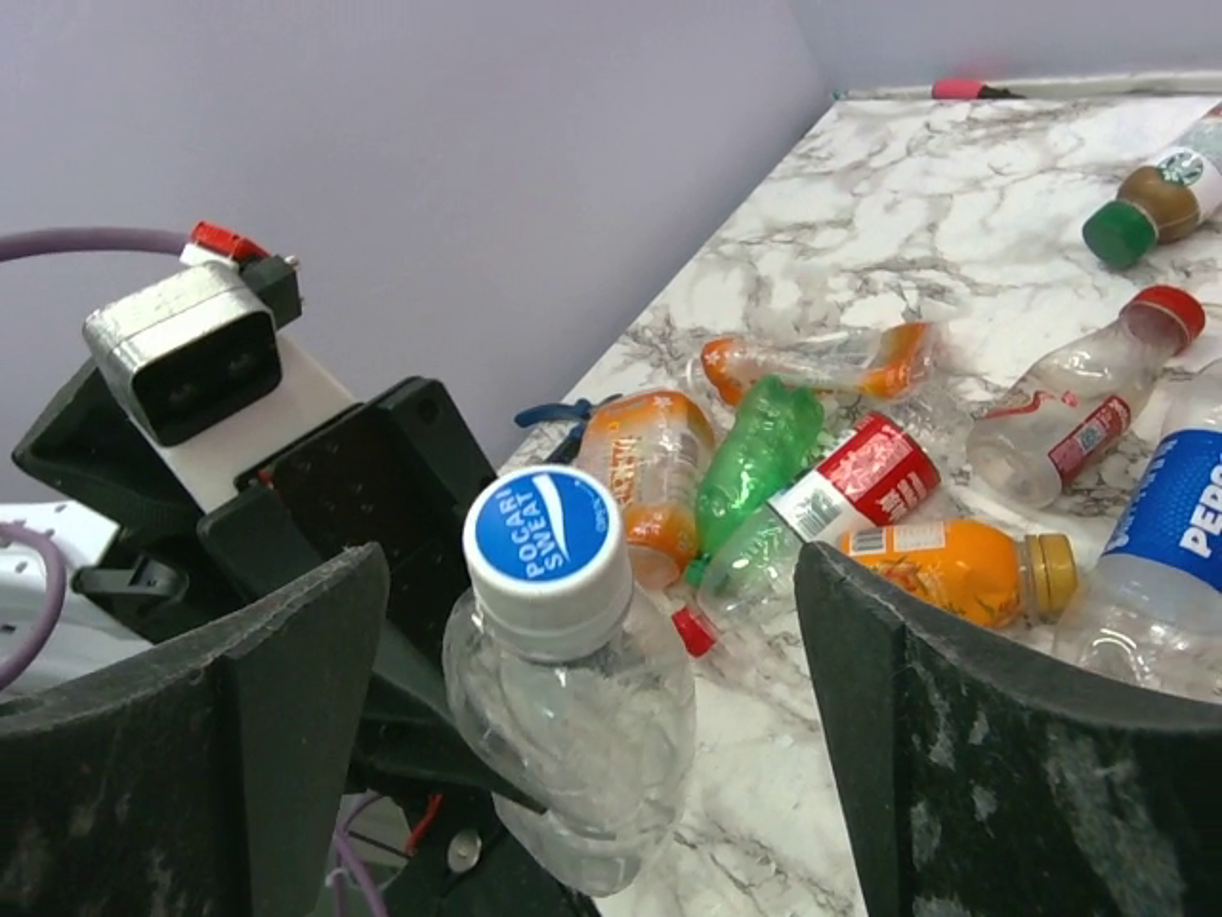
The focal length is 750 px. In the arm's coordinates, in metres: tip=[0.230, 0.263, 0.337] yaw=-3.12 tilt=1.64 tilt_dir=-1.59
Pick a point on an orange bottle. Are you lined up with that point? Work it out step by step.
Orange bottle: pixel (646, 444)
Going straight down, the gripper lands at: (587, 562)
Offset right in the image: about -0.126 m (as if seen from straight overhead; perspective puts the point's pixel right of the landing spot)
Offset up in the image: about 0.323 m
Image right, in the arm's axes = (cos(yaw), sin(yaw)) = (cos(-3.12), sin(-3.12)) = (-1.000, -0.022)
Image up, in the arm's axes = (-sin(yaw), cos(yaw)) = (0.022, -1.000)
Move = offset right * image right + offset up * image up = -0.126 * (-1.000, -0.022) + 0.323 * (0.022, -1.000) = (0.133, -0.320) m
Target = tip + move = (0.230, 0.263) + (0.133, -0.320) = (0.363, -0.057) m
Length of the move = sqrt(0.133^2 + (-0.320)^2) = 0.347 m
Lined up (within 0.02 m)? 0.347 >= 0.02, so no
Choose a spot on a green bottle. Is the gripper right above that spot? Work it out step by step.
Green bottle: pixel (770, 447)
Going straight down, the gripper lands at: (587, 562)
Offset right in the image: about -0.038 m (as if seen from straight overhead; perspective puts the point's pixel right of the landing spot)
Offset up in the image: about 0.283 m
Image right, in the arm's axes = (cos(yaw), sin(yaw)) = (cos(-3.12), sin(-3.12)) = (-1.000, -0.022)
Image up, in the arm's axes = (-sin(yaw), cos(yaw)) = (0.022, -1.000)
Move = offset right * image right + offset up * image up = -0.038 * (-1.000, -0.022) + 0.283 * (0.022, -1.000) = (0.044, -0.282) m
Target = tip + move = (0.230, 0.263) + (0.044, -0.282) = (0.274, -0.019) m
Length of the move = sqrt(0.044^2 + (-0.282)^2) = 0.285 m
Lined up (within 0.02 m)? 0.285 >= 0.02, so no
